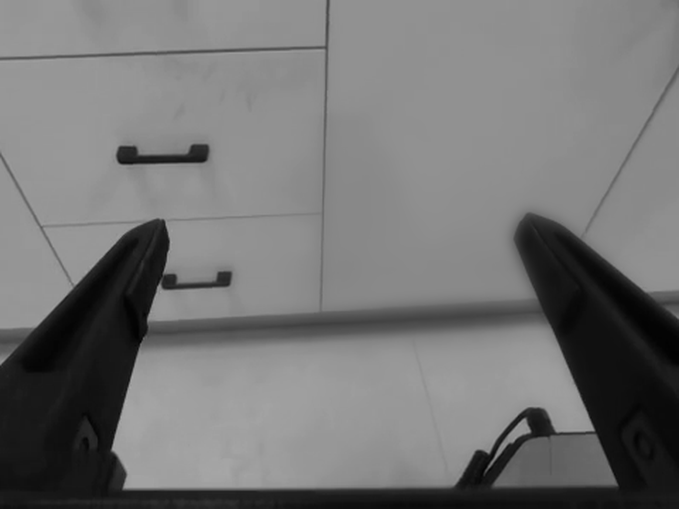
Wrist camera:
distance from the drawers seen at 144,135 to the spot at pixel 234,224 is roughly 159 mm
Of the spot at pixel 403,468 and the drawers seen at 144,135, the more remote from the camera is the spot at pixel 403,468.
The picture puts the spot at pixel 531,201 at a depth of 653 mm.
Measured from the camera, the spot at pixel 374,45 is 476 mm away.
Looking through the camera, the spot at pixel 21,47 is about 428 mm away.
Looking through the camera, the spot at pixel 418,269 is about 722 mm away.
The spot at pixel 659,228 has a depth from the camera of 724 mm.
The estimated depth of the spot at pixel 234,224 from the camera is 610 mm.
